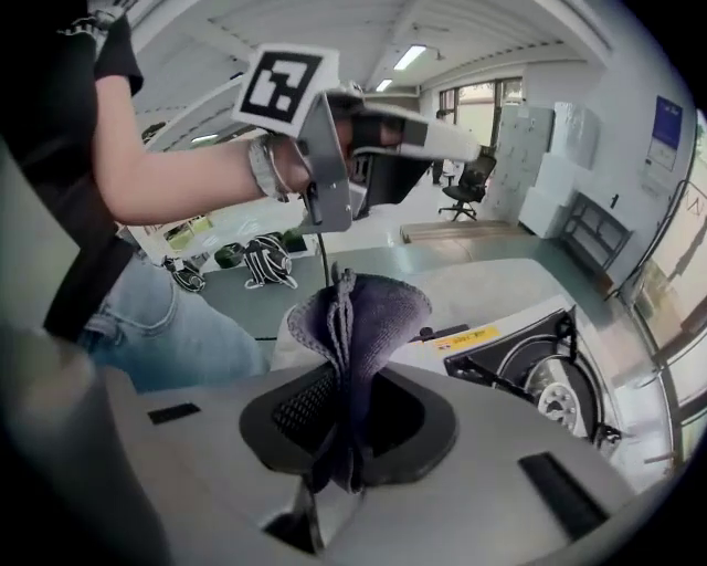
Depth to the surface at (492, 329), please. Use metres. 0.149 metres
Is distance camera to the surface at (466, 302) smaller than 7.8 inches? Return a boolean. false
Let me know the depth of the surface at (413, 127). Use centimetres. 9.4 centimetres
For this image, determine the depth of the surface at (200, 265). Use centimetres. 207.4 centimetres
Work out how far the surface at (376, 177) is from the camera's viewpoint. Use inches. 6.1 inches
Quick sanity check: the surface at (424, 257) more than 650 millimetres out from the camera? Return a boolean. true
